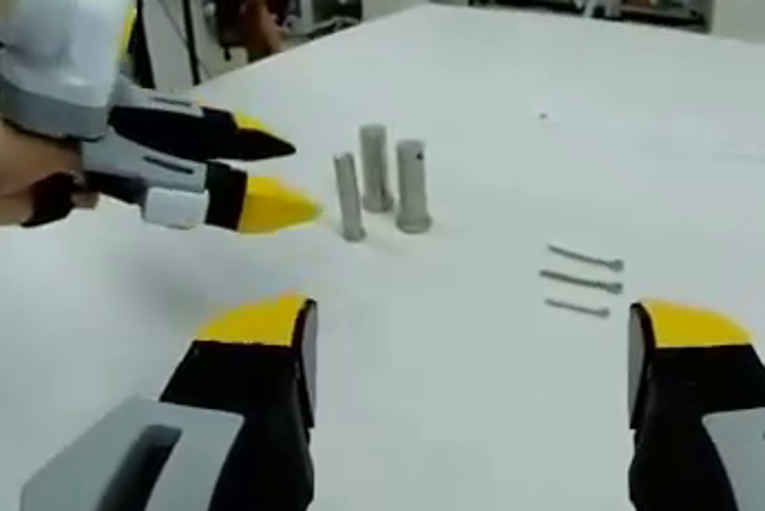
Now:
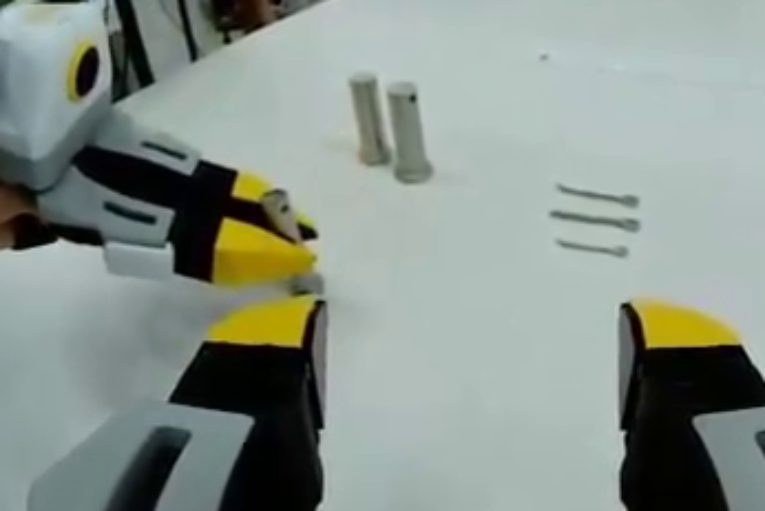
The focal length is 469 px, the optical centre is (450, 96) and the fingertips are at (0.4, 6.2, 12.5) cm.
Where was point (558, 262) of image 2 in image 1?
[546, 320]
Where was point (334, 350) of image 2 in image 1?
[324, 360]
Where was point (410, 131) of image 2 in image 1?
[414, 185]
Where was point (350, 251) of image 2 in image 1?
[347, 292]
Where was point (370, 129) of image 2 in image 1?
[375, 178]
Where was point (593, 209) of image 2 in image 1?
[581, 271]
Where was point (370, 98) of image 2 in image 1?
[378, 150]
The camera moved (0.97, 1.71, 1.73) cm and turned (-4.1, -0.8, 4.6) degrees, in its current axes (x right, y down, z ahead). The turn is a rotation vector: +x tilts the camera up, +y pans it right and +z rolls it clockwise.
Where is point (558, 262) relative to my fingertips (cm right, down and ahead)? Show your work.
Match in image 1: (546, 320)
Lens distortion: too large to triangulate
Estimated depth ≈ 23.0 cm
Right of the camera ≈ 5.7 cm
Down from the camera ≈ 8.6 cm
Offset = (right, down, depth) − fingertips = (5.7, 8.6, 23.0) − (0.4, 6.2, 12.5) = (5.3, 2.4, 10.5) cm
If I closed now, would that point be between the fingertips? no
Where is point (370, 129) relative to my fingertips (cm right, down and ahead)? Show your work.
Match in image 1: (375, 178)
Lens distortion: too large to triangulate
Estimated depth ≈ 32.5 cm
Right of the camera = (x − centre x) × depth ÷ focal length = (370 − 450) × 32.5 ÷ 469 = -5.5 cm
Down from the camera = (y − centre y) × depth ÷ focal length = (129 − 96) × 32.5 ÷ 469 = 2.3 cm
Offset = (right, down, depth) − fingertips = (-5.5, 2.3, 32.5) − (0.4, 6.2, 12.5) = (-5.9, -3.9, 20.0) cm
If I closed now, would that point be between the fingertips? no
